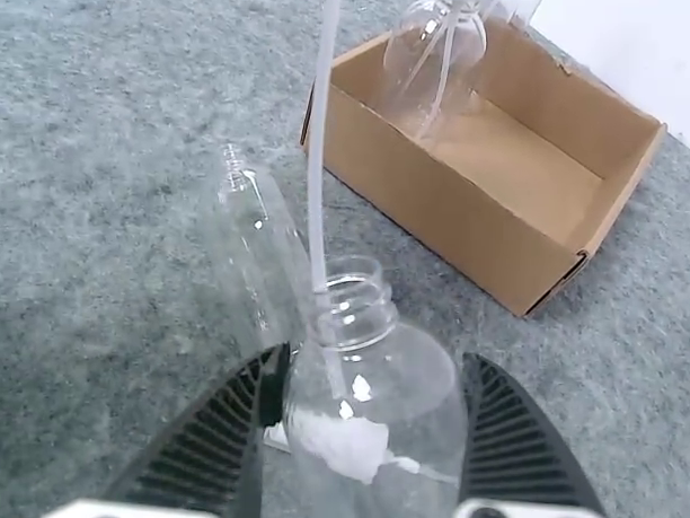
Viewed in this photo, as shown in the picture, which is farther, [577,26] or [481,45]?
[577,26]

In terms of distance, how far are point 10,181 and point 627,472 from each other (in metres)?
0.292

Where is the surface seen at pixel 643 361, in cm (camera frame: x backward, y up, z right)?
(-25.3, -5.2, 15.1)

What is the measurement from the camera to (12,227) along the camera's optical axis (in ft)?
0.684

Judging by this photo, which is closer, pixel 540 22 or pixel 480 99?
pixel 480 99

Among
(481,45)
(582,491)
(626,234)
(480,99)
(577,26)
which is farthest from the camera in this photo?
(577,26)

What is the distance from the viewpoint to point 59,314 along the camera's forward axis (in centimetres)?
19.3

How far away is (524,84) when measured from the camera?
1.087ft

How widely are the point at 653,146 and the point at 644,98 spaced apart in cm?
15.6

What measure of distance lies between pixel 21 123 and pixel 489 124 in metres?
0.265

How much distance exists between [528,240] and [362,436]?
13.2 cm

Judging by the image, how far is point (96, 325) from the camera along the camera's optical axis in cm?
19.4

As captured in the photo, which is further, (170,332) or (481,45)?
(481,45)

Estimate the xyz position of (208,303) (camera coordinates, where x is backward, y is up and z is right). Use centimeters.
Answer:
(-21.1, -1.8, -5.6)

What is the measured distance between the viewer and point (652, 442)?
0.228 metres

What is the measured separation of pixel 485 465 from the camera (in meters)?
0.087

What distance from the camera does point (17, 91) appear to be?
249mm

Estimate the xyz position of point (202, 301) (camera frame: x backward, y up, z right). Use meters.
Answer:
(-0.211, -0.018, -0.058)

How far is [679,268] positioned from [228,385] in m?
0.299

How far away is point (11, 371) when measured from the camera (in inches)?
7.04

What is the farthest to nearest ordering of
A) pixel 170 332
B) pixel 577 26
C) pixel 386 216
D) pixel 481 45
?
pixel 577 26 > pixel 386 216 > pixel 481 45 > pixel 170 332

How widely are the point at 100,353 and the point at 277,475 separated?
78mm

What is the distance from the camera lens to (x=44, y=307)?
19.3 centimetres
